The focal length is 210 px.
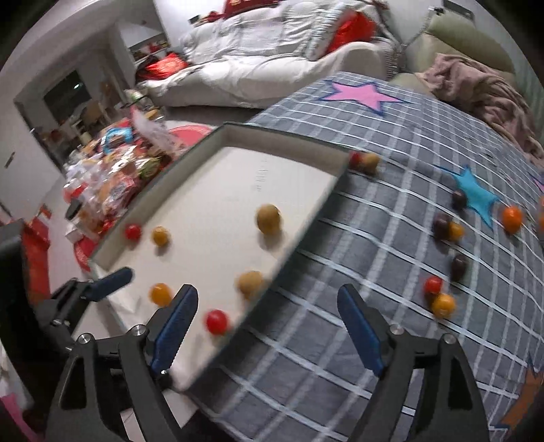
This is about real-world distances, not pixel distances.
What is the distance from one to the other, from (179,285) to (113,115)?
535.3 centimetres

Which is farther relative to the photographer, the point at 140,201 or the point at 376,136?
the point at 376,136

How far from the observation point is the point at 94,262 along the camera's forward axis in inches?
7.93

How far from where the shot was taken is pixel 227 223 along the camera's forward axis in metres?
0.225

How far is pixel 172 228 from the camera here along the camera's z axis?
239 mm

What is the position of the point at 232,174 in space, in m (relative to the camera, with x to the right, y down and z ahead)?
(-0.046, -0.078, 0.270)

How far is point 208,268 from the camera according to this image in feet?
0.656

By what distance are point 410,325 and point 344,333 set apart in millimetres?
61

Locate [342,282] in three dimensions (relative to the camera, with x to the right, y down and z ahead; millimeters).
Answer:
(66, 44, 171)

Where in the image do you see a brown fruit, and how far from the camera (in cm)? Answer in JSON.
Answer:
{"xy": [371, 162], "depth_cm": 21.9}

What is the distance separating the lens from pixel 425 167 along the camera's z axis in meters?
0.213

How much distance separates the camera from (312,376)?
133mm

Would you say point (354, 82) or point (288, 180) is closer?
point (288, 180)

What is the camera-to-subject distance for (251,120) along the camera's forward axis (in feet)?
1.132

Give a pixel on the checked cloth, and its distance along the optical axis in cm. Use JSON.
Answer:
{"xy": [340, 238], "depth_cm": 19.4}

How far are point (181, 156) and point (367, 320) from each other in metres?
0.295

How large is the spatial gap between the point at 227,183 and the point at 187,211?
6.3cm

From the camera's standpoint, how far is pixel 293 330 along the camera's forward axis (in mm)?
157

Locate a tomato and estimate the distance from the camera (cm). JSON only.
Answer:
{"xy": [434, 284], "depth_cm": 13.4}

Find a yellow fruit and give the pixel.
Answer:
[444,304]

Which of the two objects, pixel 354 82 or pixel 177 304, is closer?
pixel 177 304
